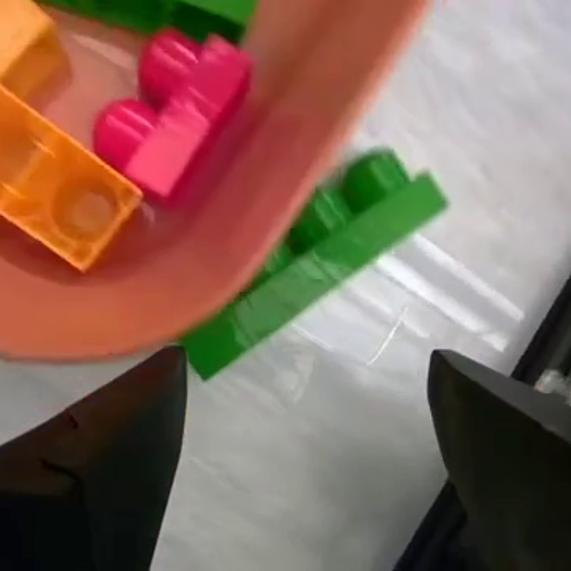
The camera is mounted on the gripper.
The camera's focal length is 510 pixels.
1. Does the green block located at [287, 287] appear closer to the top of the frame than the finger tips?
Yes.
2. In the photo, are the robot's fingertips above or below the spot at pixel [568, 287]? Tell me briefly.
The robot's fingertips appear below the spot at pixel [568, 287] in the photo.
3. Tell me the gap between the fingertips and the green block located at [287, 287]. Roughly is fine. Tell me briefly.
11 centimeters in a straight line.
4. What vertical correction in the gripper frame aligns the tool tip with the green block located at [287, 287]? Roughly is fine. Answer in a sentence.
Move 2 centimeters down.
